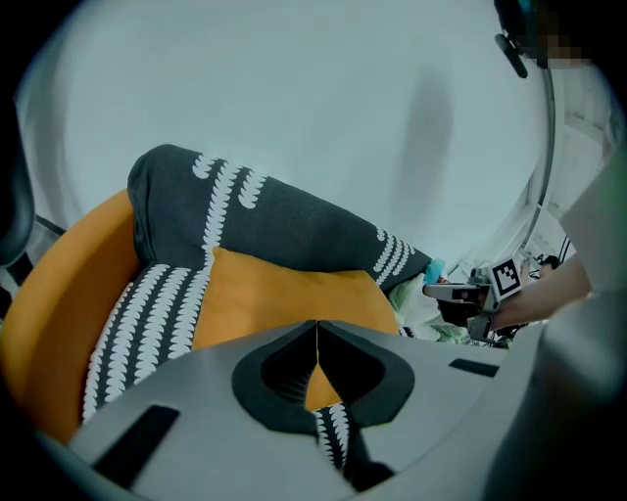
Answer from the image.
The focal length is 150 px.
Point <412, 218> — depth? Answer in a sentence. The depth is 566 millimetres.
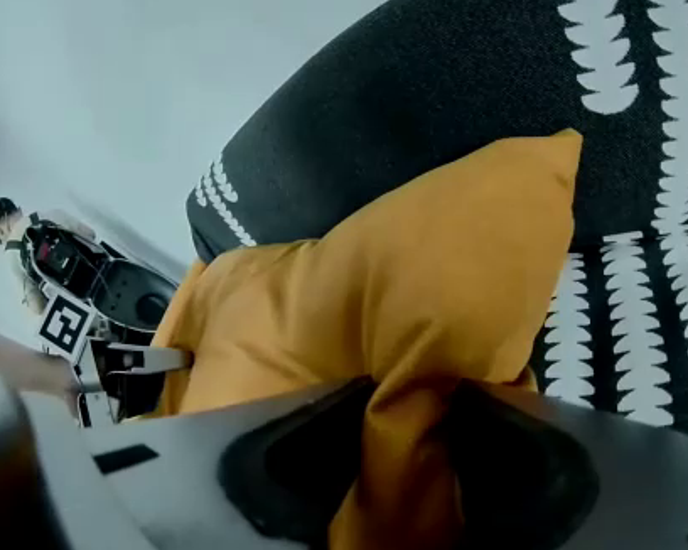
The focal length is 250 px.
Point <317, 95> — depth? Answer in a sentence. The depth is 241 millimetres.
